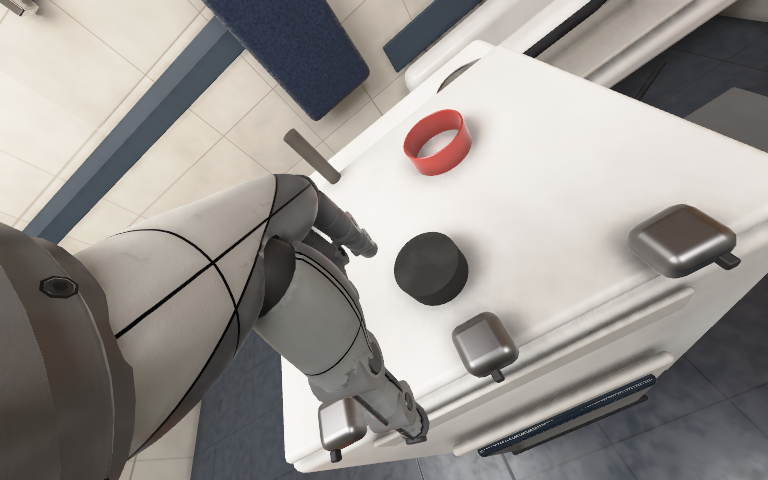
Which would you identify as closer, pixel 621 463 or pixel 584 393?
pixel 584 393

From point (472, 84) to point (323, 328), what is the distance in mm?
552

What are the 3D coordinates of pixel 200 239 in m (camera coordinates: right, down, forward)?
(-0.042, 0.000, 0.065)

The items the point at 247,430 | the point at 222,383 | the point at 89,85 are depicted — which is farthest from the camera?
the point at 222,383

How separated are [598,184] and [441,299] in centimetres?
21.1

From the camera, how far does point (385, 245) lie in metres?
0.44

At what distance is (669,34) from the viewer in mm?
1044

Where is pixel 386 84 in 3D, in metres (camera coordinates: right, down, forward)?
(0.011, -0.694, 1.275)

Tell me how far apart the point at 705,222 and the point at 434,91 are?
0.51m

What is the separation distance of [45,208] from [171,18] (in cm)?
100.0

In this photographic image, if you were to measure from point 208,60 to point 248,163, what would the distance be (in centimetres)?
42.3

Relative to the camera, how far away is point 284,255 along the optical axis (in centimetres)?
8.5

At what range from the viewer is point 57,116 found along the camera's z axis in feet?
3.39

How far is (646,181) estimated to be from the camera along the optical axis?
285mm

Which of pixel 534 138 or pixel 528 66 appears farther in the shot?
pixel 528 66

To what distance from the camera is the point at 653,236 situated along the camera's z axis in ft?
0.76

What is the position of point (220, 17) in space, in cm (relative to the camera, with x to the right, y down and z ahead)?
(-51.0, -69.3, 89.0)

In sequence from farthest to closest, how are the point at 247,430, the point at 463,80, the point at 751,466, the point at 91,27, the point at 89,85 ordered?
the point at 247,430
the point at 89,85
the point at 91,27
the point at 751,466
the point at 463,80

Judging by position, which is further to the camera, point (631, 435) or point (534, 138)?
point (631, 435)

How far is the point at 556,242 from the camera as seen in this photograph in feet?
1.00

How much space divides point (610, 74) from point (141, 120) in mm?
1815

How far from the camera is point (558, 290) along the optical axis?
281 mm

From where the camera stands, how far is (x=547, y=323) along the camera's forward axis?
0.27 metres
